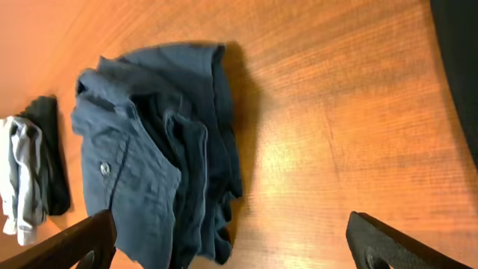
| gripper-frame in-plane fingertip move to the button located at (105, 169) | 0.14 m left and 0.07 m down |
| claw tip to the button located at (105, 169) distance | 0.21 m |
